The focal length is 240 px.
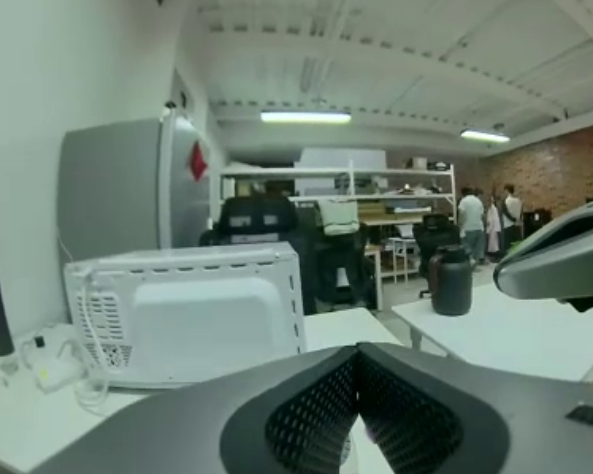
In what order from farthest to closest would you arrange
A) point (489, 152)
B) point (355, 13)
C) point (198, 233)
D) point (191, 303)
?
point (489, 152) → point (355, 13) → point (198, 233) → point (191, 303)

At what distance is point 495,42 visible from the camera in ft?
4.812

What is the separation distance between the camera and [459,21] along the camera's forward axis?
1.394 m

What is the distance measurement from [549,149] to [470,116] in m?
1.604

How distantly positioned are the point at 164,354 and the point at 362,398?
43.2 cm

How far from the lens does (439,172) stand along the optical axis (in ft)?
11.000

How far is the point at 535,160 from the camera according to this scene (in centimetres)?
275.3

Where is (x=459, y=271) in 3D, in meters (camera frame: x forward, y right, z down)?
(0.597, 0.473, 0.112)

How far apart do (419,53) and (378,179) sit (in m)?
1.992

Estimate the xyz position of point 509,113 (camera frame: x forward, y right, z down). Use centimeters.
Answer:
(264.4, 342.4, -210.3)

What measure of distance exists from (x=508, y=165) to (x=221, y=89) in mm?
5121

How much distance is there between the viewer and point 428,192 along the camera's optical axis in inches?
135.01

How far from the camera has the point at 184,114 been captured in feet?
5.742

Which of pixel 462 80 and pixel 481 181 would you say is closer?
pixel 462 80

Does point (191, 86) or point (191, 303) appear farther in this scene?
point (191, 86)

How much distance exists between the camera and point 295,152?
406.9 centimetres

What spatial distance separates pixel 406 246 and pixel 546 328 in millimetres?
3065

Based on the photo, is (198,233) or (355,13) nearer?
(198,233)

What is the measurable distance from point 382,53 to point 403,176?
6.791 feet

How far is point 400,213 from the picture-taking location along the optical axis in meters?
3.427

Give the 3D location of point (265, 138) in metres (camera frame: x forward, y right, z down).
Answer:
(3.838, -0.552, -1.597)

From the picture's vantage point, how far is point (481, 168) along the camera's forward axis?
3.829 metres

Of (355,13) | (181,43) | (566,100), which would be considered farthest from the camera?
(566,100)
